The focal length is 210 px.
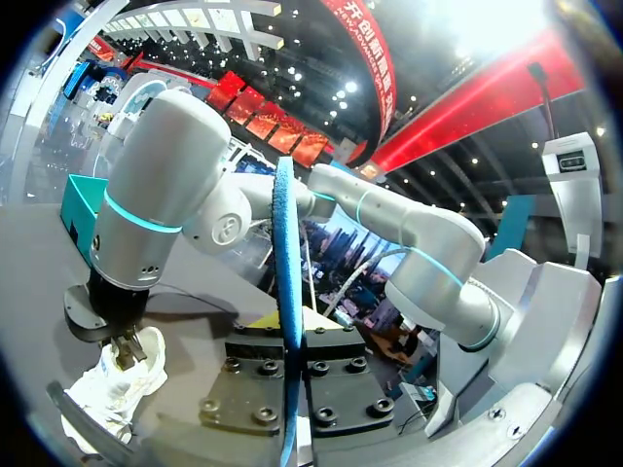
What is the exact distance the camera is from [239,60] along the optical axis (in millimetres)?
4861

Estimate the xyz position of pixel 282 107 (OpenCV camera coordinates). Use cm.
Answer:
(-78.7, -460.4, 656.5)

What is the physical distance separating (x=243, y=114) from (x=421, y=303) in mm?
7964

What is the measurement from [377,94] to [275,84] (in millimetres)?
4022

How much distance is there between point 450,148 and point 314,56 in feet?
14.485

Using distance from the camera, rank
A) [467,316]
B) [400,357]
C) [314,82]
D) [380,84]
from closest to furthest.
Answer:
[467,316] < [400,357] < [380,84] < [314,82]

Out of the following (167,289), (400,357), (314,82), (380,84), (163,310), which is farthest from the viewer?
(314,82)

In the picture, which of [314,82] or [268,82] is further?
[268,82]

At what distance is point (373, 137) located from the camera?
5081mm

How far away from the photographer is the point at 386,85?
3331 mm

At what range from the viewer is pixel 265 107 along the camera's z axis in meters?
6.500

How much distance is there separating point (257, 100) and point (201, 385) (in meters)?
8.111

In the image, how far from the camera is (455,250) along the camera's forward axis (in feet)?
0.804

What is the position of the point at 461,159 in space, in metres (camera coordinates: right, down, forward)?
(4.488, -2.095, 4.317)

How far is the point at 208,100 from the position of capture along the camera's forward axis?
5847mm

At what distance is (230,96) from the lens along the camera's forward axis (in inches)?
235.13

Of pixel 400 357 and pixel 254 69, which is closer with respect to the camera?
pixel 400 357

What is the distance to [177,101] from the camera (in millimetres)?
115

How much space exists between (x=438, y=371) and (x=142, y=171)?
0.635 m

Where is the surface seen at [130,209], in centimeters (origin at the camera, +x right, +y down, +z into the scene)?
(-14.1, -1.9, 12.3)

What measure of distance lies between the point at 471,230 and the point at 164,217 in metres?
0.384

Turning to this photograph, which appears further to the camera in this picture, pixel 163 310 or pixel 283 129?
pixel 283 129

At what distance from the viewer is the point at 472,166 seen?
4.201 m
